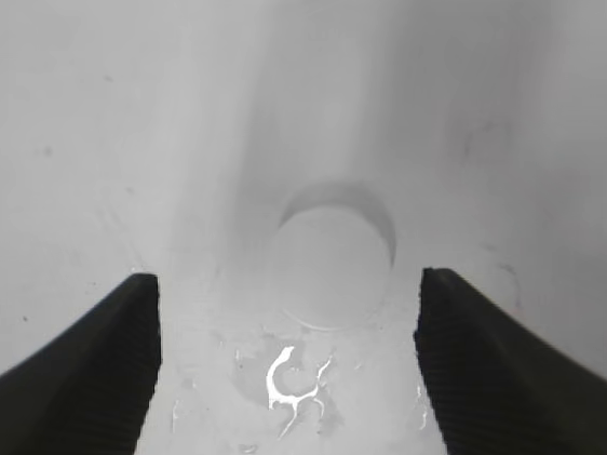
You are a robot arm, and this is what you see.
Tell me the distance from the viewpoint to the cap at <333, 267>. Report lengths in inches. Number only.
6.7
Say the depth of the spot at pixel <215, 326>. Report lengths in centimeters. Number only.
18.0
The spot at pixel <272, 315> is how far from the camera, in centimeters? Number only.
17.7
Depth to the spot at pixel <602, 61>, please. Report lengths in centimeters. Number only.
15.2
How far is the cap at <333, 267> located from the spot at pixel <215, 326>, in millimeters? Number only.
45
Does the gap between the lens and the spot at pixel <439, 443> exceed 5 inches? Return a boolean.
True
